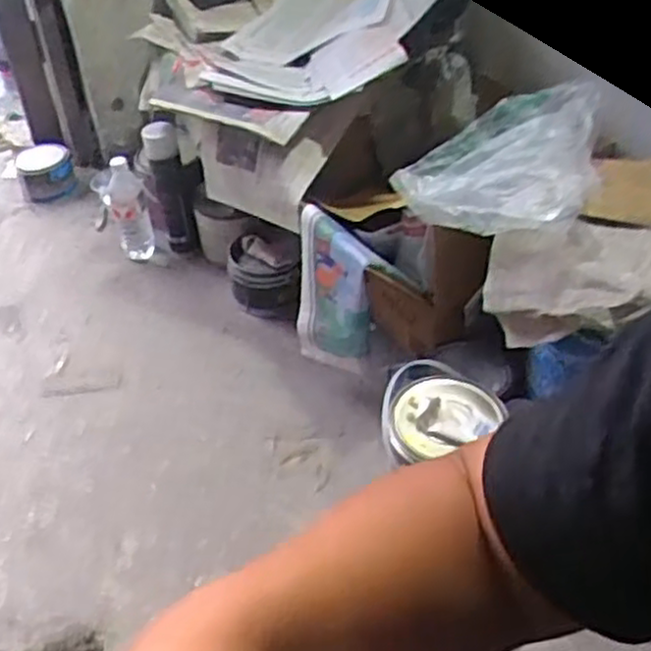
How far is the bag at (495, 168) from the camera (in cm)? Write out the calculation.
Edges: (389, 180), (594, 130)
Real span ≈ 28.4 cm
Span in pixels = √((594 - 389)² + (180 - 130)²) = 211 px
Focal length ≈ 760 px
Distance = focal length × real span / span in pixels = 760 × 28.4 / 211 = 102.3 cm
